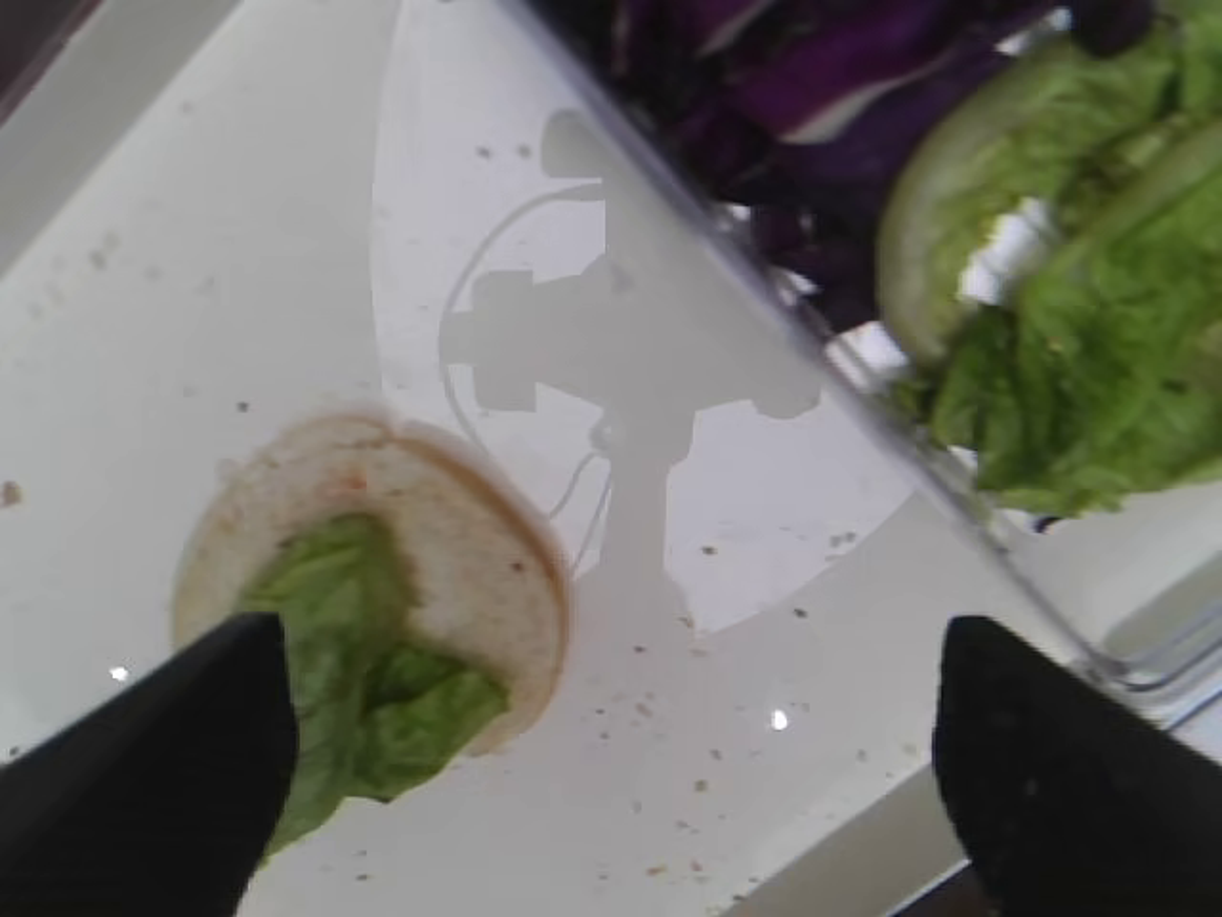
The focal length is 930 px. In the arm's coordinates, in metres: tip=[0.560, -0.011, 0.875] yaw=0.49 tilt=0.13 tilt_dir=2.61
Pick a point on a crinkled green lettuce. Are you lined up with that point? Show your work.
Crinkled green lettuce: pixel (388, 707)
Spot straight below the gripper: (640, 461)
Error right in the picture ≈ -0.054 m
Error up in the picture ≈ -0.052 m
Picture right, in the arm's axes = (cos(yaw), sin(yaw)) = (cos(0.49), sin(0.49)) = (0.882, 0.471)
Picture up, in the arm's axes = (-sin(yaw), cos(yaw)) = (-0.471, 0.882)
Move = error right × picture right + error up × picture up = -0.054 × (0.882, 0.471) + (-0.052) × (-0.471, 0.882) = (-0.023, -0.071) m
New position = tip + move = (0.560, -0.011) + (-0.023, -0.071) = (0.537, -0.082) m
Length of the move = √((-0.023)² + (-0.071)²) = 0.075 m
Lined up (within 0.02 m)? 0.075 ≥ 0.02, so no
